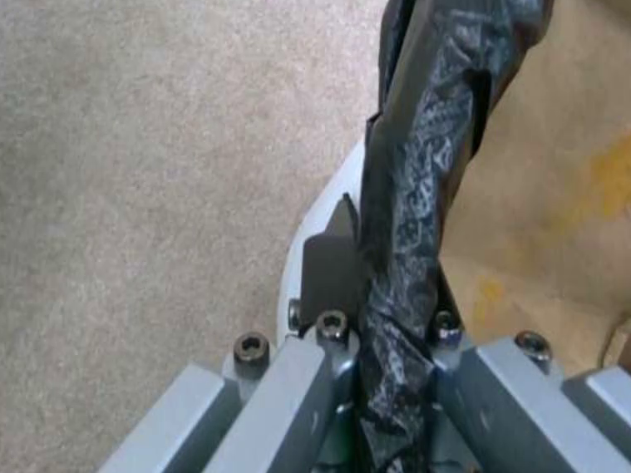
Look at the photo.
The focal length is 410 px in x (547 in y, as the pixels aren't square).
### Which is nearest the camera out of point (x=186, y=229) and point (x=17, y=309)?
Point (x=17, y=309) sits closer.

### What is the distance between point (x=215, y=82) and point (x=124, y=258), measured point to point? (in centimeters) Roughly is fine.
About 16 centimeters apart.

### Which one is more distant from the lens: point (x=60, y=253) or point (x=244, y=66)?
Point (x=244, y=66), it's more distant.

### Any idea how far point (x=225, y=322) is from point (x=186, y=229)? (in centimeters) Roughly is fine.
About 8 centimeters.

